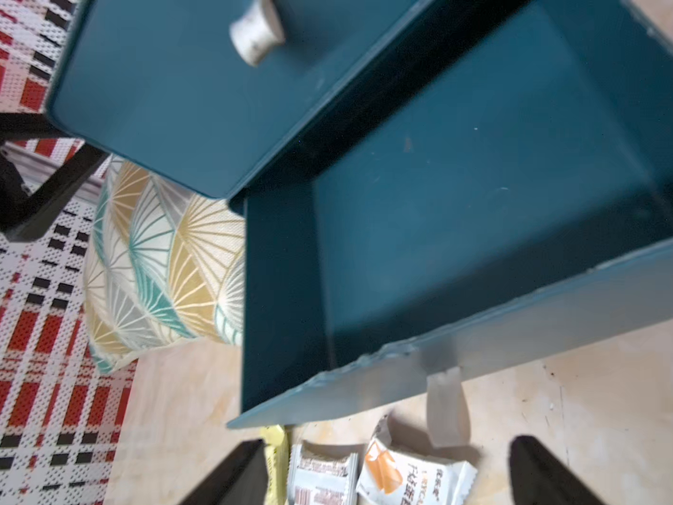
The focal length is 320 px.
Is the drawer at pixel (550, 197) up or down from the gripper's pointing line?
Up.
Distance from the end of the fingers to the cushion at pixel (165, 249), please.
11.1 inches.
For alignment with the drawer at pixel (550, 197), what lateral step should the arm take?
Right: 2.9 inches.
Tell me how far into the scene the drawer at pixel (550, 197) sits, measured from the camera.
5.7 inches.
